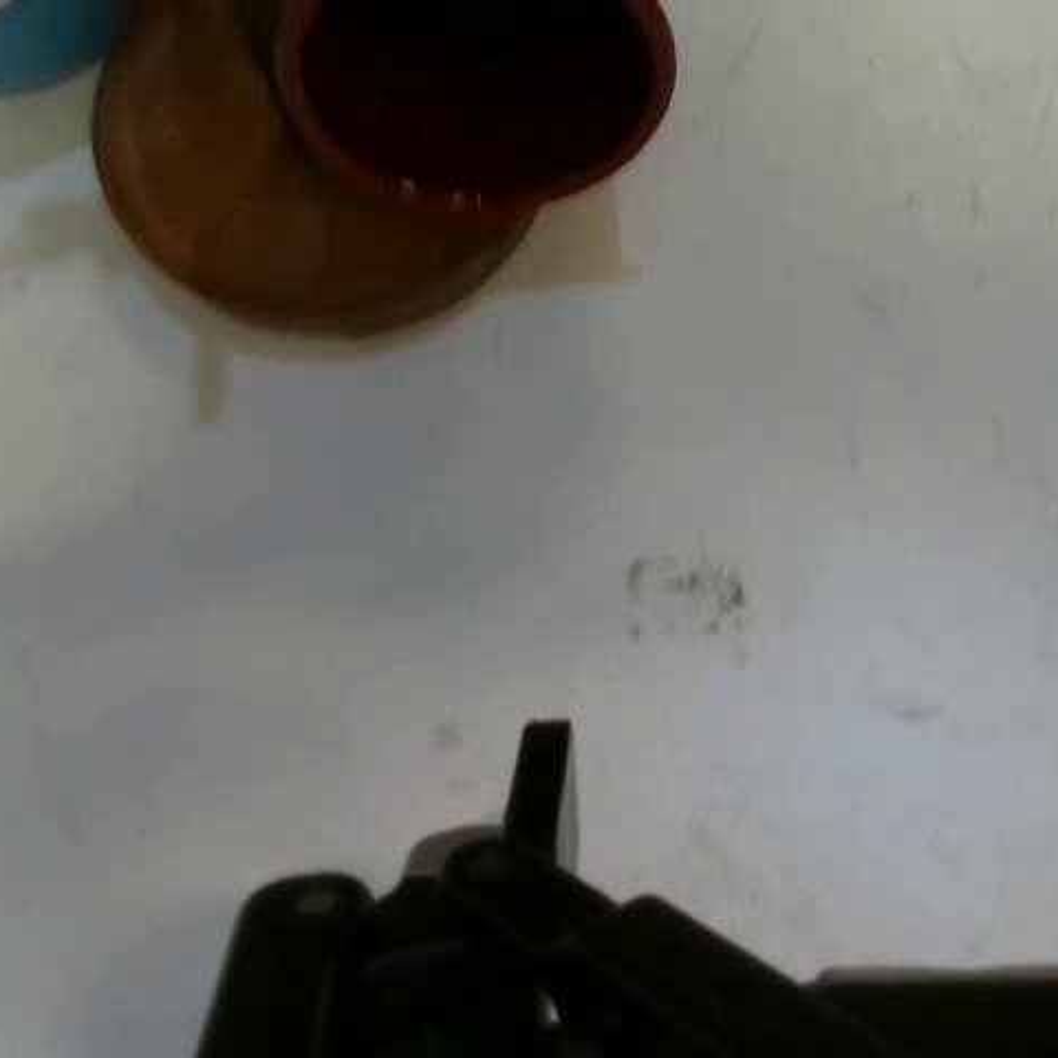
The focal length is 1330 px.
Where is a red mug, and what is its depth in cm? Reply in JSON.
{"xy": [457, 104], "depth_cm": 38.6}
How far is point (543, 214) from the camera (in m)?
0.426
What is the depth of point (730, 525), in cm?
39.1
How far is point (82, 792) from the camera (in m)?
0.380
